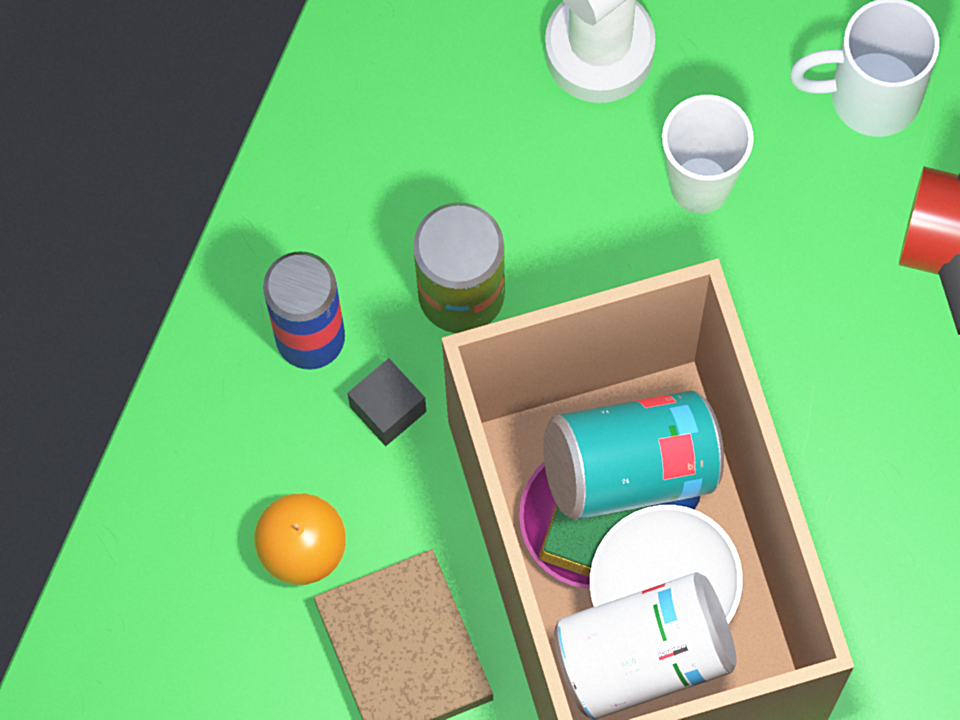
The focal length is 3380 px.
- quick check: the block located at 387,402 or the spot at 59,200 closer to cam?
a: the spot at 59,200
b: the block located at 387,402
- b
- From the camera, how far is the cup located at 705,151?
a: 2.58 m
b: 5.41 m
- a
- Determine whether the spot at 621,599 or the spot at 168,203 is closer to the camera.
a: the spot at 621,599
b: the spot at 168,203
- a
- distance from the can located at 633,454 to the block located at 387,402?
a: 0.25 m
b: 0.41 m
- a
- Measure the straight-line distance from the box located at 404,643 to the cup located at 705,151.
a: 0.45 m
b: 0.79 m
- a
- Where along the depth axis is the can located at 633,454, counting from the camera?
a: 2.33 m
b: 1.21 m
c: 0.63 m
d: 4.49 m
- a
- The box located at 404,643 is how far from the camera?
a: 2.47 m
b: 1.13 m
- a
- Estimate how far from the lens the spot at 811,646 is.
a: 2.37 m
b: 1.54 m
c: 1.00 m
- a
